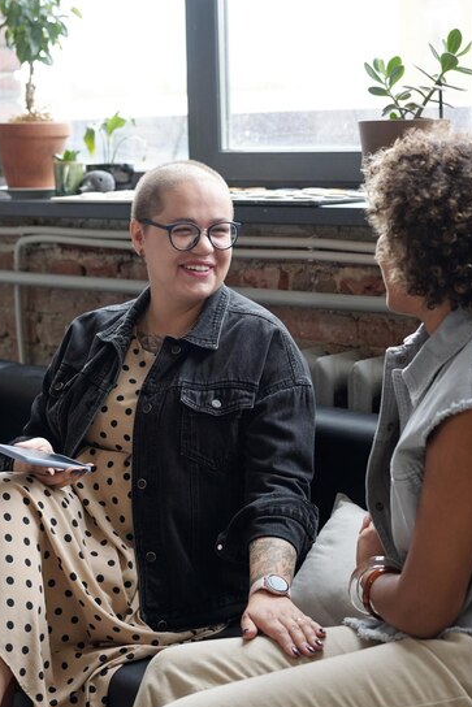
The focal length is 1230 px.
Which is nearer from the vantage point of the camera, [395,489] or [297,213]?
[395,489]

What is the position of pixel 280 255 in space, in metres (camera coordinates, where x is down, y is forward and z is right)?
(-0.23, 2.89, 0.10)

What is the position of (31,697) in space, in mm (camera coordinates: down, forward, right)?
(575, 2051, -341)

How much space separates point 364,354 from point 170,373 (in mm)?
676

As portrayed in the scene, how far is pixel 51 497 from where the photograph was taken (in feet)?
7.27

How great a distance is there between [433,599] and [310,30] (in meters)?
1.89

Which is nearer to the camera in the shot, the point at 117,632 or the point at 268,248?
the point at 117,632

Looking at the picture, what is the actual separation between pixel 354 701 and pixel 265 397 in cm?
77

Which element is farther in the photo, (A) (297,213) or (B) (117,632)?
(A) (297,213)

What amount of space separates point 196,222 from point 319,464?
1.75 ft

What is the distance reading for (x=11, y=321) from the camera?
368 cm

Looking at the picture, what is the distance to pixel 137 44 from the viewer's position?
3.52m

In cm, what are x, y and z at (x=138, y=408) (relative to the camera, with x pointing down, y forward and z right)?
(10, 231, -18)

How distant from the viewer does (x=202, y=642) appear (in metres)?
1.79

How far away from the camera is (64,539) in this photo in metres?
2.20

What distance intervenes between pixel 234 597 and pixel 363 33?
1450 mm

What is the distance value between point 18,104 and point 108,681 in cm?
237

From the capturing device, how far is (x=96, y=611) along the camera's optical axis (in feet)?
7.10

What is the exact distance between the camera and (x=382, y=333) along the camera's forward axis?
2799 mm

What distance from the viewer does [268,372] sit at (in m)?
2.26

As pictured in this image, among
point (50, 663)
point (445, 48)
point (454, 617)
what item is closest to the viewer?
point (454, 617)

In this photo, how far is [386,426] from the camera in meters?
1.81

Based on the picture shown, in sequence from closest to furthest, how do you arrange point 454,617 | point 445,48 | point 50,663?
1. point 454,617
2. point 50,663
3. point 445,48
